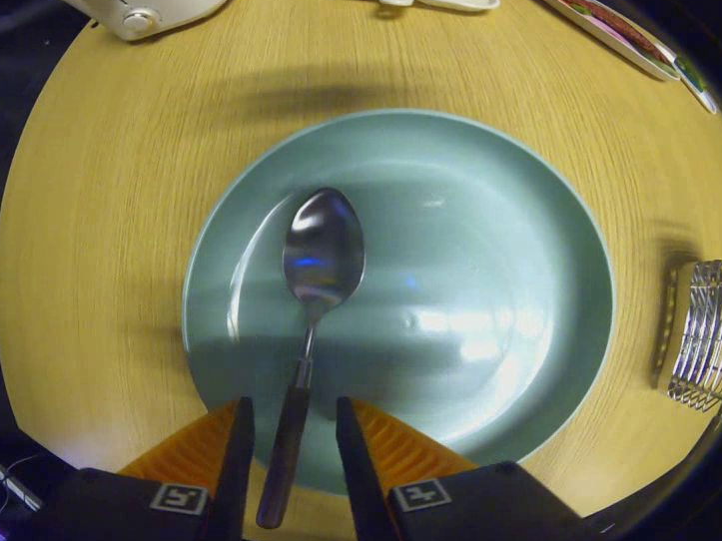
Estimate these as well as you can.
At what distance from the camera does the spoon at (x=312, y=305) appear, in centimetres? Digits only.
15.5
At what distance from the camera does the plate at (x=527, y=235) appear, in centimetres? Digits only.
15.3
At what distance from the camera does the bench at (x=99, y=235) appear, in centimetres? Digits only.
18.4
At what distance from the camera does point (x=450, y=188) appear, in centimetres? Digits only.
15.9
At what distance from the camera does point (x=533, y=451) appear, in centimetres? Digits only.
12.2
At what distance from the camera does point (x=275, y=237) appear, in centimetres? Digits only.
16.2
